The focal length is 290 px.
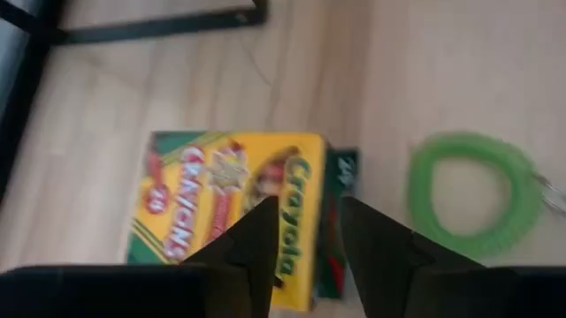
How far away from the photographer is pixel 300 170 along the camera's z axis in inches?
4.81

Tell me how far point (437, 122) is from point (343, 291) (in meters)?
0.089

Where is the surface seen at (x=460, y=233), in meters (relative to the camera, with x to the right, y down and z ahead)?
(0.073, 0.030, 0.118)

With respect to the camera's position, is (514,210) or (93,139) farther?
(93,139)

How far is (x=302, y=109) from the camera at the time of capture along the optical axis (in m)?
0.157

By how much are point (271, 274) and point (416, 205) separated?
73mm

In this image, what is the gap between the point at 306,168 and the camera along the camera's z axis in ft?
0.399

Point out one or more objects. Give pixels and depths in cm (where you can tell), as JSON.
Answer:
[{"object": "yellow crayon box", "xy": [234, 208], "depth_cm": 12.8}, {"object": "green coil ring", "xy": [475, 194]}]

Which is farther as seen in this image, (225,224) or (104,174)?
(104,174)

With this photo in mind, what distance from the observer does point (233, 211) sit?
0.421ft

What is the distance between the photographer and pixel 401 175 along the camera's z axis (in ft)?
0.433

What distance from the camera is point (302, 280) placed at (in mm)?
112

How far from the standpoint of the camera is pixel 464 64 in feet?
0.436

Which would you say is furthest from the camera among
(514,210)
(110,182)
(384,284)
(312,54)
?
(110,182)

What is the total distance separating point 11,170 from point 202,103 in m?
0.188

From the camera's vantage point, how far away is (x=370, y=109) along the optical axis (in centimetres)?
14.4

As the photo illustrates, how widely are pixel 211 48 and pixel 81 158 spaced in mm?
128

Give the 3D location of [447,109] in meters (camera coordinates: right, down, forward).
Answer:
(0.075, -0.024, 0.131)
